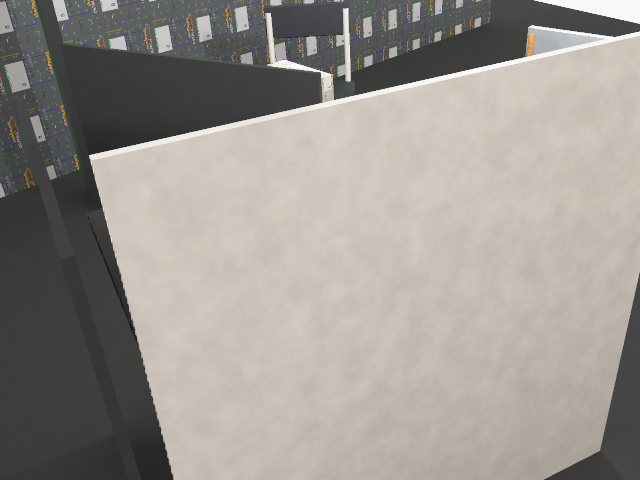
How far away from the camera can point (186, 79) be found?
3.731ft

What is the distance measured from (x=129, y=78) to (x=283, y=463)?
2.588 ft

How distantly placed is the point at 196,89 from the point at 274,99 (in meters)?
0.162

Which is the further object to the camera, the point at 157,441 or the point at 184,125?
the point at 157,441

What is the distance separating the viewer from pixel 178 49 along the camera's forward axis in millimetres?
3985

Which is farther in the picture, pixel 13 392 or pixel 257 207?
pixel 13 392

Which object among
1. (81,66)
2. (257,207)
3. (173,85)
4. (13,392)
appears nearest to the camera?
(257,207)

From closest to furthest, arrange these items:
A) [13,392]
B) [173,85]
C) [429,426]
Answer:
1. [173,85]
2. [429,426]
3. [13,392]

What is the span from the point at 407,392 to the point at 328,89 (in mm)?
725

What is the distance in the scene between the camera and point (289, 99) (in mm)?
1046

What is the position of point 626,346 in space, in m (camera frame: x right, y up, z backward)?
(1.033, -0.359, -2.235)

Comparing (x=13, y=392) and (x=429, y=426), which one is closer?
(x=429, y=426)

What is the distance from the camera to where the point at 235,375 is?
1.146m

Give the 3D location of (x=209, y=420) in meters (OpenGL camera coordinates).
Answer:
(-0.194, -0.317, -1.166)

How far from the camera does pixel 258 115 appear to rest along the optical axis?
3.587ft

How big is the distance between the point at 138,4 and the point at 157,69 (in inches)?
112.06

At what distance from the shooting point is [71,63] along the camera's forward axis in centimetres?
126.9

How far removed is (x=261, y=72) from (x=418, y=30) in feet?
15.557

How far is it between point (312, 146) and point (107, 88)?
0.479 meters

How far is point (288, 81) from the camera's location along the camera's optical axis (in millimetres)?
1030

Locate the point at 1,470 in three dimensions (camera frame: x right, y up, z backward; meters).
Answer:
(-0.934, -0.676, -1.943)

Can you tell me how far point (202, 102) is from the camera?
114.4cm

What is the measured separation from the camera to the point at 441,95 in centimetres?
107.7
